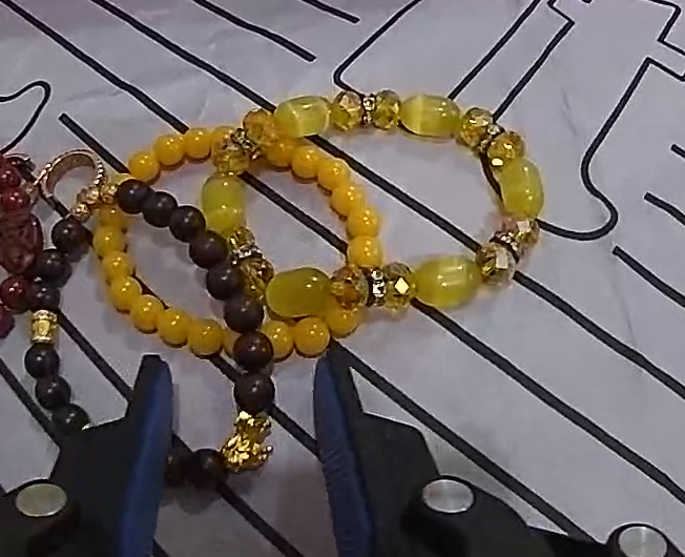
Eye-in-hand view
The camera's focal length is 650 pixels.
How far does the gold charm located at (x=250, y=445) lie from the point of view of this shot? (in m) 0.119 m
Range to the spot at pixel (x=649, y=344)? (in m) 0.128 m
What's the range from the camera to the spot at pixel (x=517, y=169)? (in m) 0.144 m
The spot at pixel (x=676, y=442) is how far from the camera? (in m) 0.118 m
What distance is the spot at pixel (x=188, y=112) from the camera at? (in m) 0.160 m
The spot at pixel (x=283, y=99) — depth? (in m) 0.160 m
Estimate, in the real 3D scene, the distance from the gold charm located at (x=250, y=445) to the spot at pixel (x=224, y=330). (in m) 0.026 m
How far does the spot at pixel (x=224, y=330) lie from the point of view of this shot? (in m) 0.133 m
